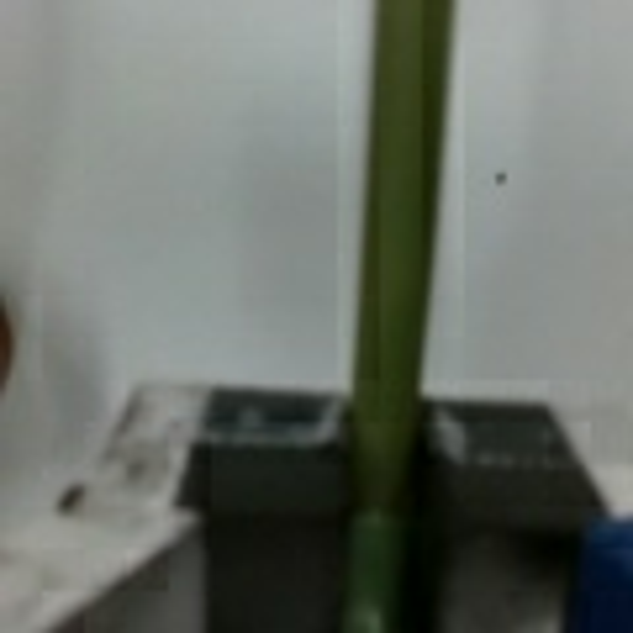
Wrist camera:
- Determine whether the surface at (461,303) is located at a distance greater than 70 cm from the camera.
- no
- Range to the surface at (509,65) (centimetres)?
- 25.4 cm.
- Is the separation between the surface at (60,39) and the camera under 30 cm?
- yes
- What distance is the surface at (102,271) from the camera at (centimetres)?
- Looks like 28.0 cm.
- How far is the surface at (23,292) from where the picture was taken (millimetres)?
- I'd estimate 283 mm.
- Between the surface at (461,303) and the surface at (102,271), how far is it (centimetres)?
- Around 12.6 cm, point to point.
